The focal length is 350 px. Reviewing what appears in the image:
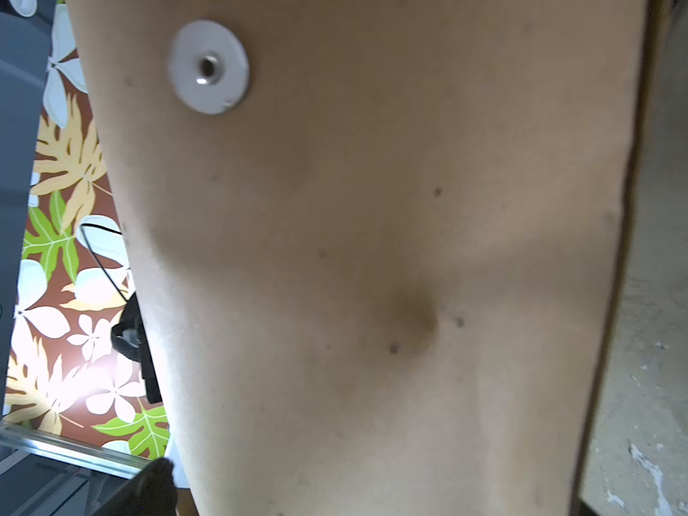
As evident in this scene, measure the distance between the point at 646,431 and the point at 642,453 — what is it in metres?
0.02

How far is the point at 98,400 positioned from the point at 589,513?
978 millimetres

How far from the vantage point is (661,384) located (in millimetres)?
258

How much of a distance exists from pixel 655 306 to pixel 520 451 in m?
0.30

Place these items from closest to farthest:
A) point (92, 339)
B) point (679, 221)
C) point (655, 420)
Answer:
point (655, 420)
point (679, 221)
point (92, 339)

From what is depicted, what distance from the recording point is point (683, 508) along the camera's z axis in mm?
222

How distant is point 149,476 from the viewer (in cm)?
8.3

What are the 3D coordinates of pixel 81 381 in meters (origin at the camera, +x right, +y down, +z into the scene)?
(-0.604, 0.265, 0.779)

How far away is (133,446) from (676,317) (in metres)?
0.98

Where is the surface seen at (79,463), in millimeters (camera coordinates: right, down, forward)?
(-611, 441, 772)

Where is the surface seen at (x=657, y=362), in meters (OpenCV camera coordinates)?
(0.237, 0.074, 0.266)

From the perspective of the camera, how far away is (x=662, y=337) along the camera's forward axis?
0.875 ft

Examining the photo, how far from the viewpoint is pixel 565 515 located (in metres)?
0.07

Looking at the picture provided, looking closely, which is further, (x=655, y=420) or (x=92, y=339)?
(x=92, y=339)

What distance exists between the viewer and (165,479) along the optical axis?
8.8cm

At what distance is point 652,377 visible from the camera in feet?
0.87

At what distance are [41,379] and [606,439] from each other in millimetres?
1044

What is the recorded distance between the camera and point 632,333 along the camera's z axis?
29.4 centimetres

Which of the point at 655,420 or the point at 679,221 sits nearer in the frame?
the point at 655,420

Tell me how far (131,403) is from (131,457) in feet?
0.41

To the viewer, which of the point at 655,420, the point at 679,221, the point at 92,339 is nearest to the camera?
the point at 655,420

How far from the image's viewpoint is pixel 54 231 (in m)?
0.75

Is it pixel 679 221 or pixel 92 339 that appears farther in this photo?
pixel 92 339
